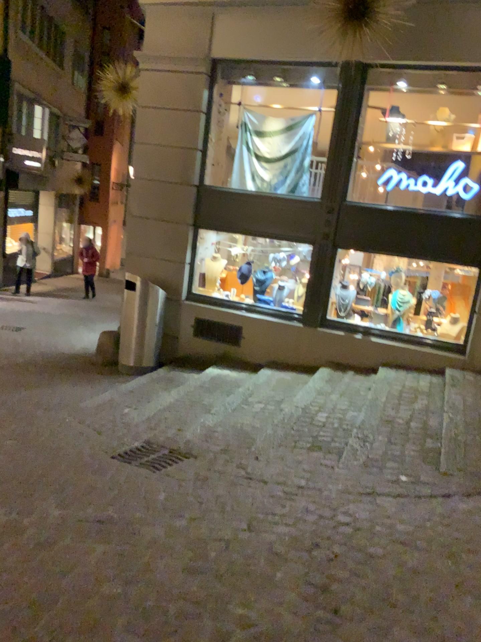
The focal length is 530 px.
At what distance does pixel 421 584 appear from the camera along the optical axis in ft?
7.22

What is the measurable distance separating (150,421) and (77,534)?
183 cm

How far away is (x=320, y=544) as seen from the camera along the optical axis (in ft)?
8.24

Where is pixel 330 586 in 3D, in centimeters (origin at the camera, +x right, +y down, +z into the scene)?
(37, 111, 217)

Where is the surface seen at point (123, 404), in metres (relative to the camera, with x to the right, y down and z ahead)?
(-1.04, 0.80, 4.77)

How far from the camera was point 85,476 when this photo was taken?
10.5ft

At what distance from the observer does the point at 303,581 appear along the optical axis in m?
2.20

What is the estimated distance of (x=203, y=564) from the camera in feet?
7.52

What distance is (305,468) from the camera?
11.3ft

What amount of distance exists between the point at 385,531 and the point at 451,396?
93.6 inches

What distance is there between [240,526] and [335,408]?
205 centimetres

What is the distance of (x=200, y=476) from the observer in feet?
10.8

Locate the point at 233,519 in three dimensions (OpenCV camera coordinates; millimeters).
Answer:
(-34, 1049, 2730)

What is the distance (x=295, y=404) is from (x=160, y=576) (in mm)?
2649

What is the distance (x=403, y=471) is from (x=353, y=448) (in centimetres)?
44

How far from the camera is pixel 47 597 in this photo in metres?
2.02

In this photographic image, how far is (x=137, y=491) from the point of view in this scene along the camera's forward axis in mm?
3023
